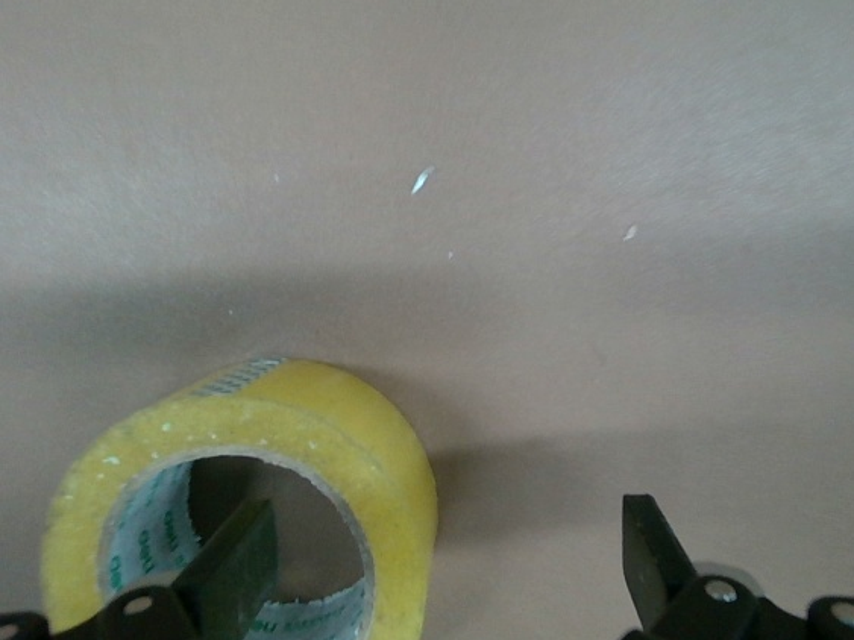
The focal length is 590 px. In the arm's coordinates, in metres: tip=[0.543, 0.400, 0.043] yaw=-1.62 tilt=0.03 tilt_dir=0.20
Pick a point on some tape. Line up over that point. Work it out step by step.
Tape: at (301, 416)
Spot straight below the gripper: (457, 461)
Error right in the image ≈ -0.037 m
Error up in the image ≈ 0.029 m
Image right, in the arm's axes = (cos(yaw), sin(yaw)) = (cos(-1.62), sin(-1.62)) = (-0.049, -0.999)
Image up, in the arm's axes = (-sin(yaw), cos(yaw)) = (0.999, -0.049)
Move = error right × image right + error up × image up = -0.037 × (-0.049, -0.999) + 0.029 × (0.999, -0.049) = (0.031, 0.036) m
Goal = tip + move = (0.543, 0.400) + (0.031, 0.036) = (0.574, 0.436) m
Distance to move = √(0.031² + 0.036²) = 0.048 m
Lined up before the move (within 0.02 m)? 0.048 ≥ 0.02, so no
